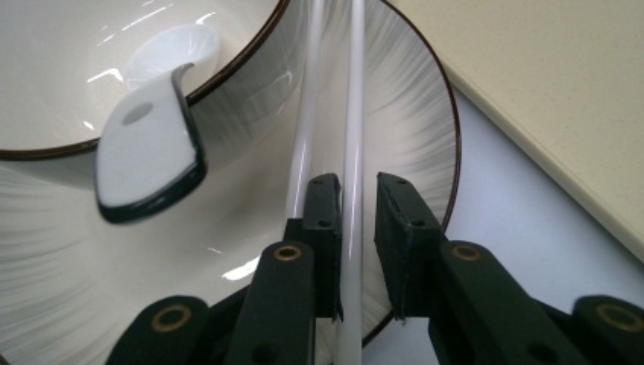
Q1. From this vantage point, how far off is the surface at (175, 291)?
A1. ~12.3 centimeters

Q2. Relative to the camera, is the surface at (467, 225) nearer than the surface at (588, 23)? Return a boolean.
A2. True

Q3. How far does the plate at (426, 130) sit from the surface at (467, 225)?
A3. ~4.0 centimeters

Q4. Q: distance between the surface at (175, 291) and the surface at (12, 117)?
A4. ~7.6 centimeters

